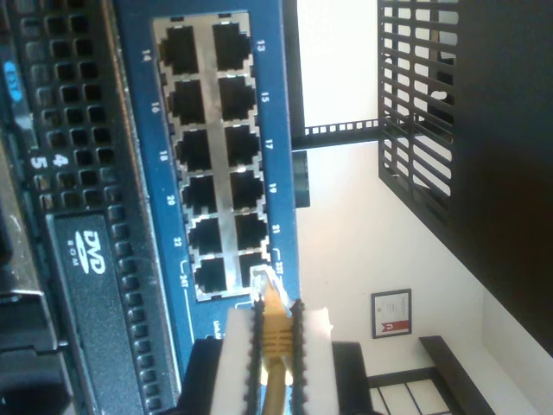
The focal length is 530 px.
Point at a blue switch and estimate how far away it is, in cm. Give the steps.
Pixel: (207, 156)
Opposite edges: (149, 186), (291, 165)
Size in pixels = √((291 - 149)² + (186 - 165)²) = 144 px
Physical size ≈ 4.3 cm
Depth = focal length × physical size / size in pixels = 530 × 4.3 / 144 = 15.8 cm
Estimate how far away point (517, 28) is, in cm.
29.9
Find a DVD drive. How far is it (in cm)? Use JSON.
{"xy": [91, 260], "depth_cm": 15.0}
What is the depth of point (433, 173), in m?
0.45
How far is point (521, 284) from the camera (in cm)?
33.3
